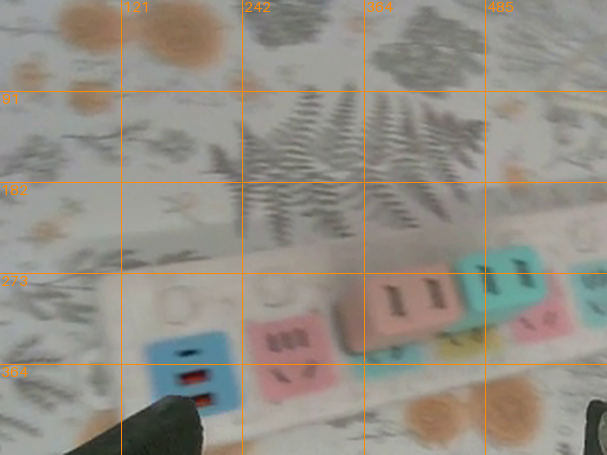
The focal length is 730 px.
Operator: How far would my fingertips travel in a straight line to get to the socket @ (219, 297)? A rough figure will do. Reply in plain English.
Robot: Distance from the fingertips to the socket @ (219, 297): 179mm.
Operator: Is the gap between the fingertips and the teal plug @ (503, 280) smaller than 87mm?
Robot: No.
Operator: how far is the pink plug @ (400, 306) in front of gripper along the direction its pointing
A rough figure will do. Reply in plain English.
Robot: The approach-axis offset between the TCP and the pink plug @ (400, 306) is 109mm.
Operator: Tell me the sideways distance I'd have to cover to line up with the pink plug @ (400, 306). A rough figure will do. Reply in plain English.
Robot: The side offset from the fingertips to the pink plug @ (400, 306) works out to 4mm right.
